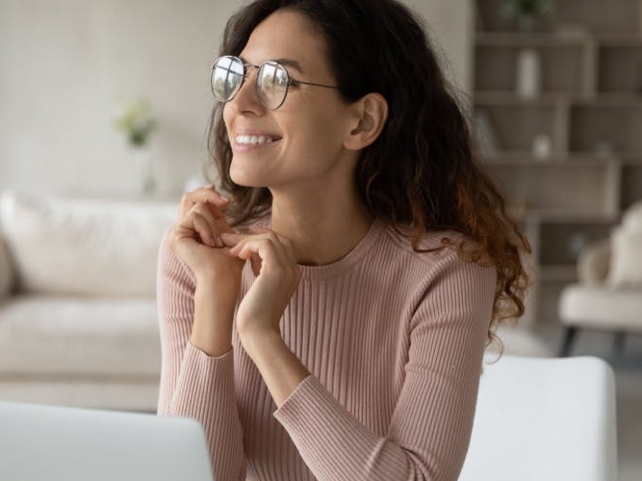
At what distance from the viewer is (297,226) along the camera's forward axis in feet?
4.82

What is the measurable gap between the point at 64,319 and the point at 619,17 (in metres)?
4.38

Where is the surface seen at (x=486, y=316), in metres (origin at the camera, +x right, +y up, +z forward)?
(0.19, -0.09, 1.40)

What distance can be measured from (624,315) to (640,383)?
0.38 metres

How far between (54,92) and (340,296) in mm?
5696

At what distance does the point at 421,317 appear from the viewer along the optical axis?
4.56 feet

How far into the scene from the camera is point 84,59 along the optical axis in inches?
270

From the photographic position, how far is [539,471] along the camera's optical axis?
5.30 ft

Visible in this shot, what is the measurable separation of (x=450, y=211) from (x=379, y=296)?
155 mm

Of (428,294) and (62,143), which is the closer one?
(428,294)

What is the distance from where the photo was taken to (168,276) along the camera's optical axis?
148 cm

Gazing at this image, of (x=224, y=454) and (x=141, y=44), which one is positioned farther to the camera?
(x=141, y=44)

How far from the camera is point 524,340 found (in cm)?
409

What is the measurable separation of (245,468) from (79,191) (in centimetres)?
545

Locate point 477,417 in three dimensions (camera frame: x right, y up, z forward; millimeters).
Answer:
(223, -251, 1699)

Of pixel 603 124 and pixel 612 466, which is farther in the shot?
pixel 603 124

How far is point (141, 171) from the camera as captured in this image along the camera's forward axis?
6912mm

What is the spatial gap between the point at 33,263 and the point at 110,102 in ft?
6.63

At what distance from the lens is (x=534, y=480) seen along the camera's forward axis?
5.31ft

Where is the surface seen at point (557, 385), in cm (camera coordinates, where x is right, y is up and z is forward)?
(32, -20, 162)

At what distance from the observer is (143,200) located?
18.4 ft
